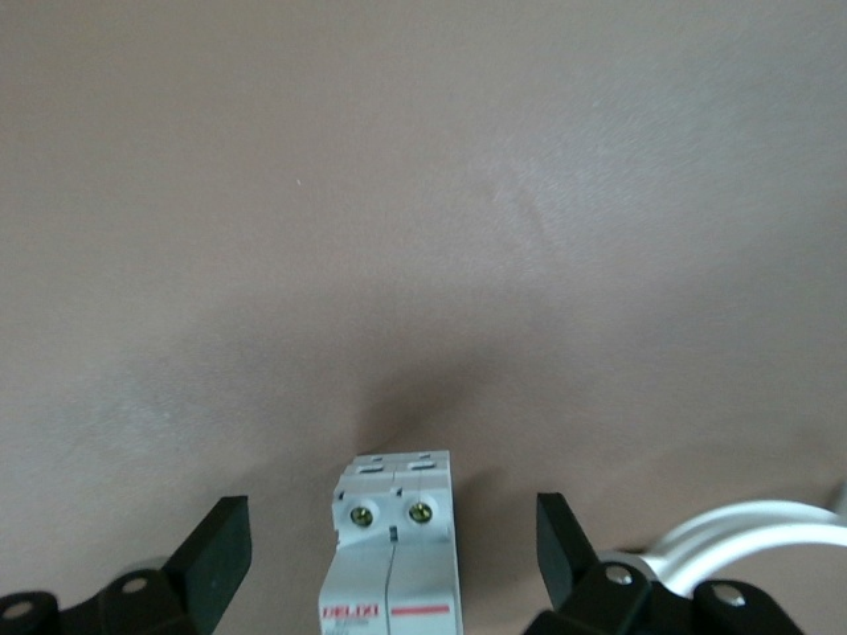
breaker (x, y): (395, 543)
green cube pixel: not in the image
